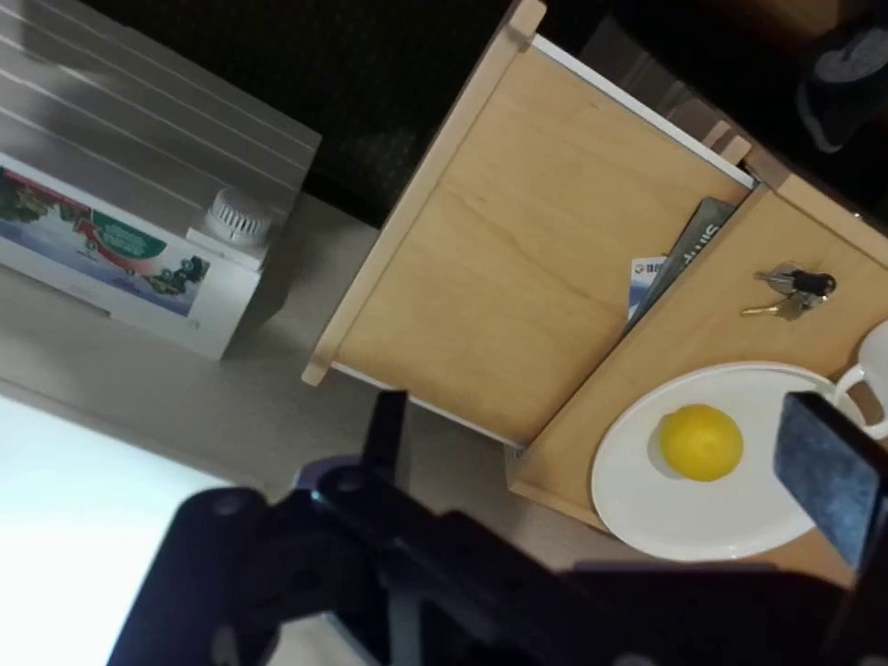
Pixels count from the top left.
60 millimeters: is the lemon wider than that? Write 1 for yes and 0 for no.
1

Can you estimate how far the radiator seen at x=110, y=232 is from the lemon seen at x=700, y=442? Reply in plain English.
The lemon and the radiator are 606 millimeters apart.

